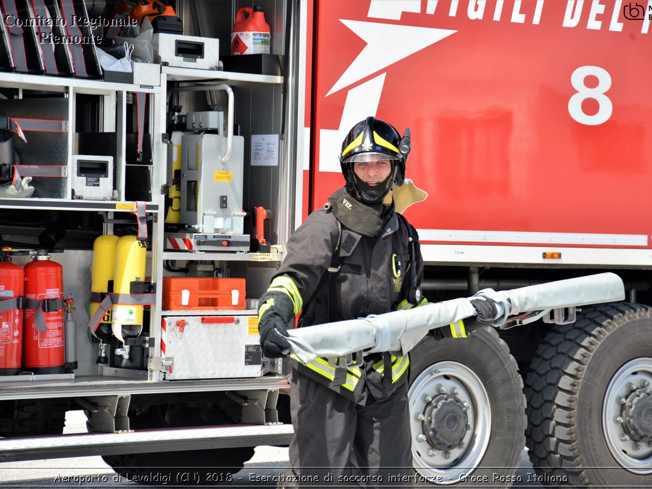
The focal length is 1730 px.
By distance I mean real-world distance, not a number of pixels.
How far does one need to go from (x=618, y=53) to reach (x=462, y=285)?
6.46 ft

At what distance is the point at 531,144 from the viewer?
11778mm

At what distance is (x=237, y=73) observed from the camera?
11.1 meters

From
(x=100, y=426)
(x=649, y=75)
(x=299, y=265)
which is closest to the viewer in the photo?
(x=299, y=265)

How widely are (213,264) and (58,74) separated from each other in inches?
96.1

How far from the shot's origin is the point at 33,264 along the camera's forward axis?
10634 mm

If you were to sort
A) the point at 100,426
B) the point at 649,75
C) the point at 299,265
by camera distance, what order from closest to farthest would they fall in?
the point at 299,265 < the point at 100,426 < the point at 649,75

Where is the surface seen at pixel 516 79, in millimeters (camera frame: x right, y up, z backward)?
(1289, 1116, -11699)

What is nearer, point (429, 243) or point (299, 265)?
point (299, 265)

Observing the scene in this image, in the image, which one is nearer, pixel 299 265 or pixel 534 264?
pixel 299 265

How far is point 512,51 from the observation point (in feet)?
38.3

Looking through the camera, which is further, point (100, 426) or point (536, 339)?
point (536, 339)

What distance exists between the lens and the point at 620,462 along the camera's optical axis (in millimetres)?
12362

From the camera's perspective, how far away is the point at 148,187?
1073 centimetres

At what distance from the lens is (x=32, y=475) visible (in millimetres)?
14363

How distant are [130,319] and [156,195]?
786 millimetres

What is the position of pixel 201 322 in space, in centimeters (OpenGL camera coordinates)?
(-78, -49, -1086)

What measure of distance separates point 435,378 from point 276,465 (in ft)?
14.5

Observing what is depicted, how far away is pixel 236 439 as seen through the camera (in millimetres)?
10589

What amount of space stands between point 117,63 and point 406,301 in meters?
2.86

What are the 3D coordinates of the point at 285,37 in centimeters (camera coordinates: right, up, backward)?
(-26, 134, -1114)

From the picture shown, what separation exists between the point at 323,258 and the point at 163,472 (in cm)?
489

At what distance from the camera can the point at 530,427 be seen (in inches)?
486
